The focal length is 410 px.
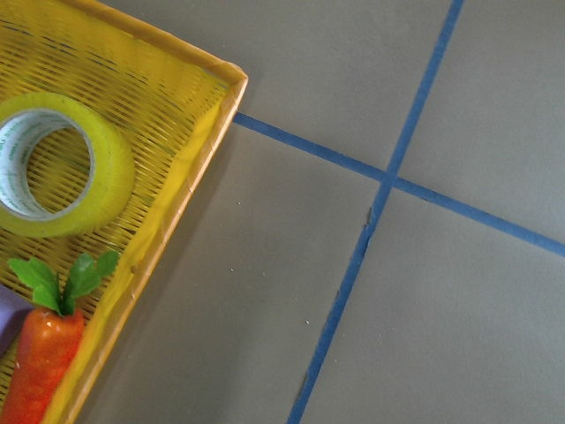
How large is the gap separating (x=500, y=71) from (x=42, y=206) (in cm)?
41.9

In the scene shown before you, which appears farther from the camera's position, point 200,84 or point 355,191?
point 355,191

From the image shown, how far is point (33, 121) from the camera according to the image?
31.7 cm

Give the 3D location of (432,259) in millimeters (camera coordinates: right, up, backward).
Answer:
(128, -42, -351)

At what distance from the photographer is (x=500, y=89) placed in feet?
1.193

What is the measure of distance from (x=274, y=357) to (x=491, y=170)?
0.811 feet

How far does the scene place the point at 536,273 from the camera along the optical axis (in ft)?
1.148

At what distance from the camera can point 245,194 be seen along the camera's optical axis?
35.3 centimetres

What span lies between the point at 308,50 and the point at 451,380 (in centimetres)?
31.0

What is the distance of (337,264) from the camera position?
0.349m

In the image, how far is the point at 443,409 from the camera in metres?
0.340

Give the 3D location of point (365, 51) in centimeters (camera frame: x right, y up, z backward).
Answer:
(7.3, 14.3, -36.6)

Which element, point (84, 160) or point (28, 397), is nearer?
point (28, 397)

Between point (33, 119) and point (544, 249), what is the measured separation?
1.419ft

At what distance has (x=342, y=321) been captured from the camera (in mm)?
346

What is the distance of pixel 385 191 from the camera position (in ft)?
1.163

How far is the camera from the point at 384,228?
0.352 metres

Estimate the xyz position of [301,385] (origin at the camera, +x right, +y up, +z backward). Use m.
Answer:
(0.015, -0.146, -0.341)

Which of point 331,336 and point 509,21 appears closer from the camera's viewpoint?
point 331,336

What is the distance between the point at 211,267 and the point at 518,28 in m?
0.348

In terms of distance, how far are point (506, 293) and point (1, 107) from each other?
430 mm
